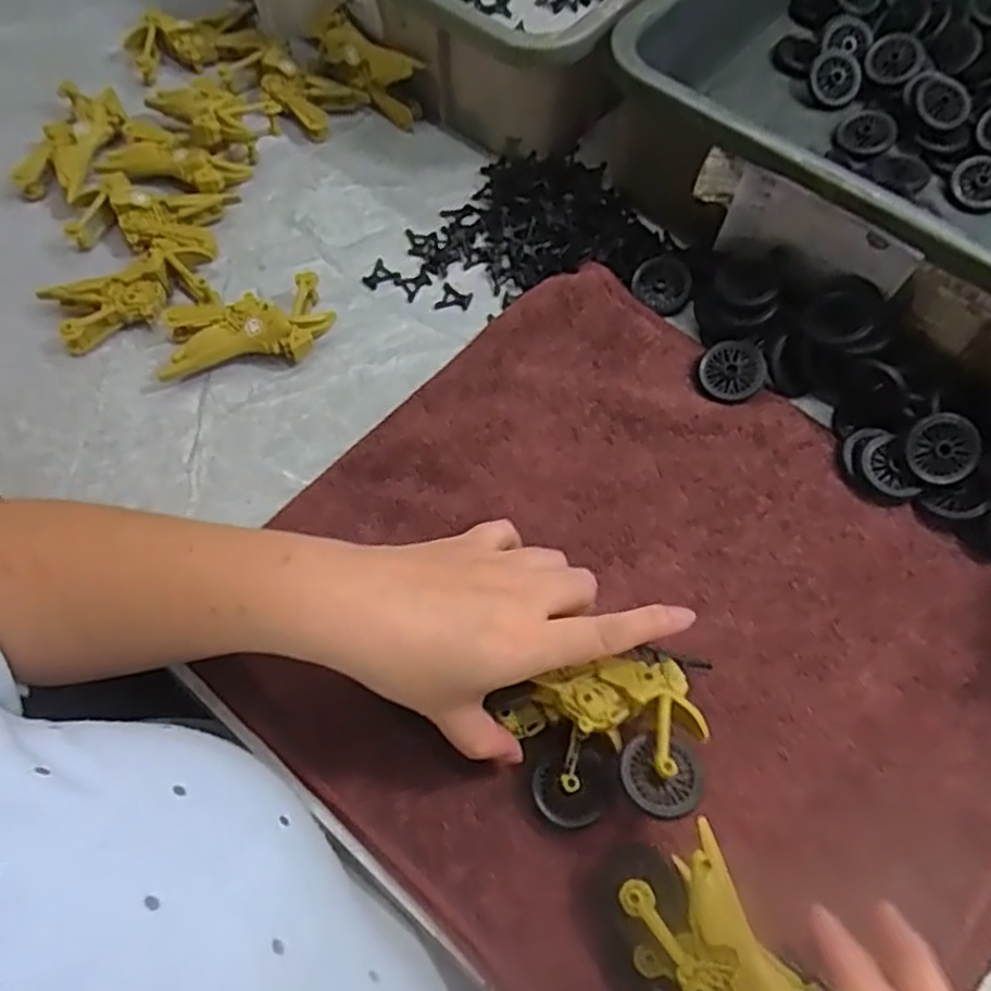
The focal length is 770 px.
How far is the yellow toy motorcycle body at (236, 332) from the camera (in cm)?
47.1
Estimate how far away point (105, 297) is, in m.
0.467
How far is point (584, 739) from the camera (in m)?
0.335
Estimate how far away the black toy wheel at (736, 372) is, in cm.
44.9
